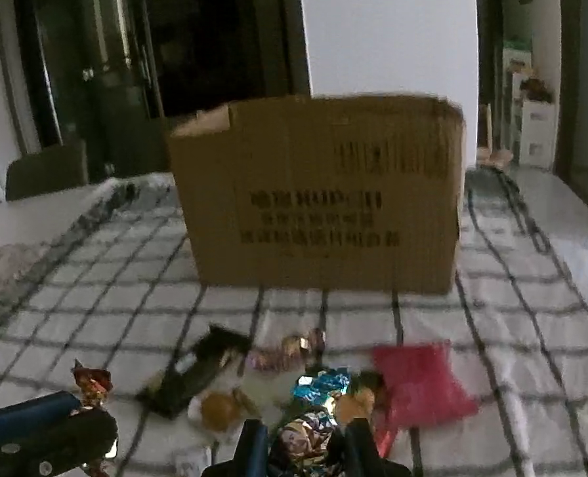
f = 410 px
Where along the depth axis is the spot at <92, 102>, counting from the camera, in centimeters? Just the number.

174.4

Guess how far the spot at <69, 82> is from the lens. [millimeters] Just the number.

1705

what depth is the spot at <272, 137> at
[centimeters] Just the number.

29.4

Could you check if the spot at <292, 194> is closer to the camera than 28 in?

Yep

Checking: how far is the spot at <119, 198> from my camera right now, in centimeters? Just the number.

69.5

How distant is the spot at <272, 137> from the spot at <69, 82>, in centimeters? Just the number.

193.5

